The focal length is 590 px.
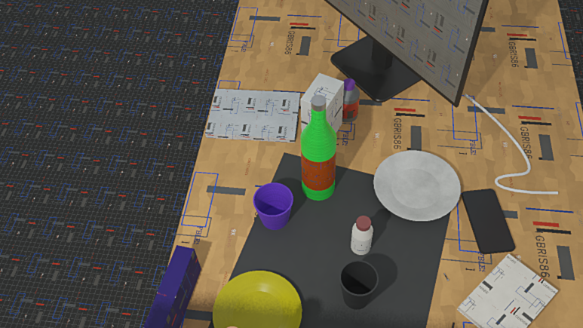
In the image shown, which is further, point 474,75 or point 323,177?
point 474,75

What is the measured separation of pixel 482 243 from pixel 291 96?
0.60 meters

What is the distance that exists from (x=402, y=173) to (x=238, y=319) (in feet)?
1.69

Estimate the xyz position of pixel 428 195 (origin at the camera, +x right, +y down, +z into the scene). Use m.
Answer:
(0.314, 0.073, 1.361)

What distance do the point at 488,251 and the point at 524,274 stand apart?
0.08m

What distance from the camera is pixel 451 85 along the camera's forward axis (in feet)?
4.51

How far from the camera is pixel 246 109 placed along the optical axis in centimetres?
152.1

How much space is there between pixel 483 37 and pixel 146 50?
1624 millimetres

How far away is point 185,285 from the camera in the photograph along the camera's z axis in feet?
3.88

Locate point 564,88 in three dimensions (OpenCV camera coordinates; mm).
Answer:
(712, -197, 1548)

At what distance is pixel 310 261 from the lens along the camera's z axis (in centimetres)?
127.7

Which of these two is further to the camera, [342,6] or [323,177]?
[342,6]

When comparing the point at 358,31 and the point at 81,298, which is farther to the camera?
the point at 81,298

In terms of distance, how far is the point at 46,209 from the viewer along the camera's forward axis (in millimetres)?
2233

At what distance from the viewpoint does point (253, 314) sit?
120.6cm

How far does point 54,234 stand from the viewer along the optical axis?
2.17 metres

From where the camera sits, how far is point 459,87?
4.439 ft
